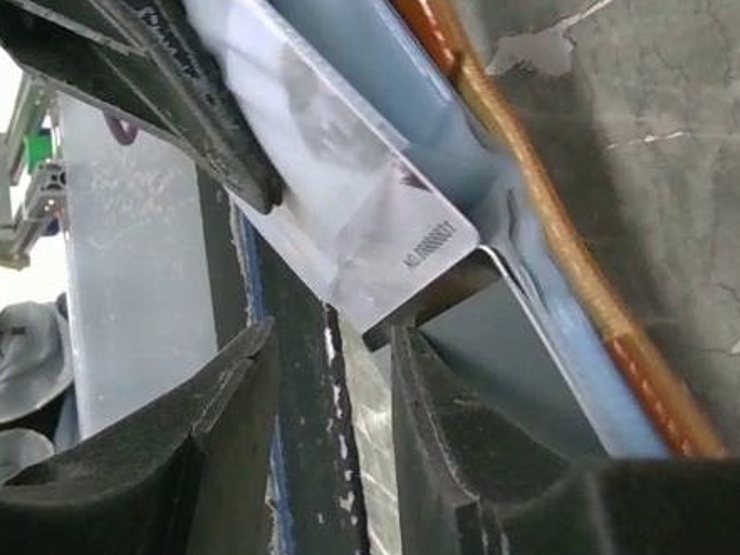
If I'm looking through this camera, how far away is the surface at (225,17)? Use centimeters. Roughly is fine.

12

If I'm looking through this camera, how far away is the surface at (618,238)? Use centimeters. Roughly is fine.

17

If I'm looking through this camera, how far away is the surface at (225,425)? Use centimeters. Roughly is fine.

9

